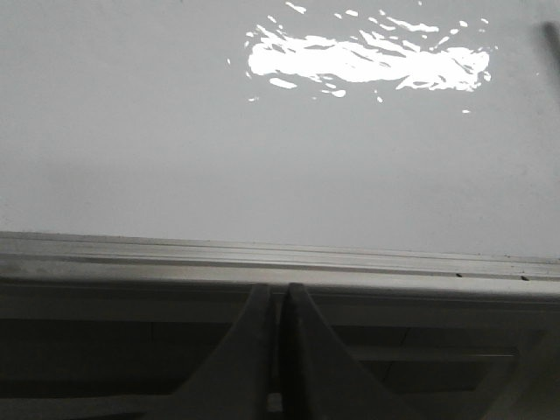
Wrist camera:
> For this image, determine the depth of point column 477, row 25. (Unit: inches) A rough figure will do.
9in
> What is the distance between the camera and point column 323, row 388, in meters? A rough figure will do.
0.07m
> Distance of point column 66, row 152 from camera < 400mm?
yep
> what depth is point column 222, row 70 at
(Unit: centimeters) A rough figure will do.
20cm
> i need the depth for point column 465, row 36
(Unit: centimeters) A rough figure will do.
22cm
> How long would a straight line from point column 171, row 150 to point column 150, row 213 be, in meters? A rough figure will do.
0.03m
